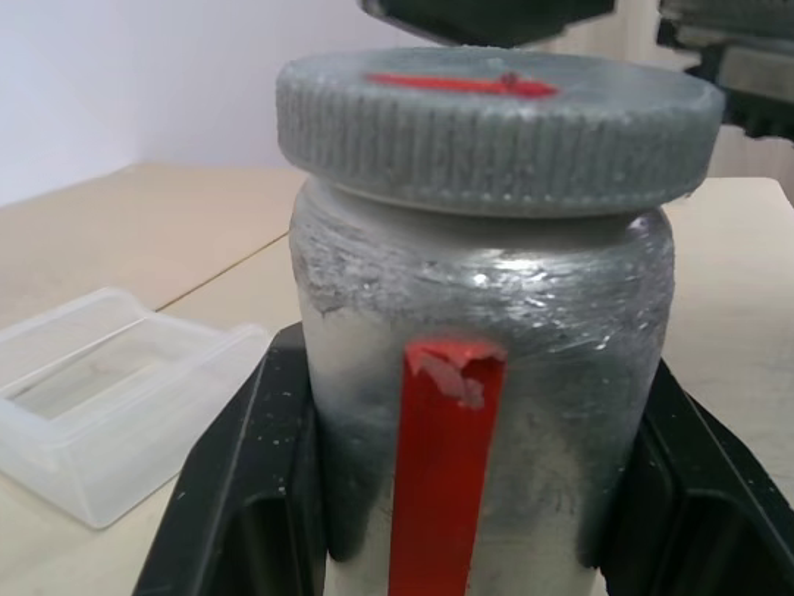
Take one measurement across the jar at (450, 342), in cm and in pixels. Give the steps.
Real size ~ 3.9 cm
Opposite edges: (306, 347), (663, 337)
Apparent size = sqrt((663 - 306)**2 + (347 - 337)**2) = 357 px
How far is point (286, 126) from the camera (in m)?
0.060
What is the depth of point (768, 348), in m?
0.279
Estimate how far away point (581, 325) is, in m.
0.056
